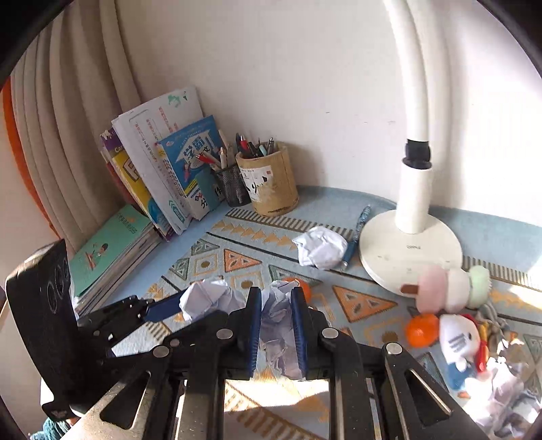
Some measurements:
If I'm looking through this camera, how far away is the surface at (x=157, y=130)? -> 33.9 centimeters
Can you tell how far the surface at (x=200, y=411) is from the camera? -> 4.1 centimeters
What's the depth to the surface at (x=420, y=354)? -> 15.0 centimeters
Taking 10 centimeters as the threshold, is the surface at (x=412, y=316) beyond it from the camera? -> yes
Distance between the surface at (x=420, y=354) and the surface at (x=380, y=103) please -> 32.2 centimeters
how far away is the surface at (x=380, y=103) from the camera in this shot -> 22.3 centimeters
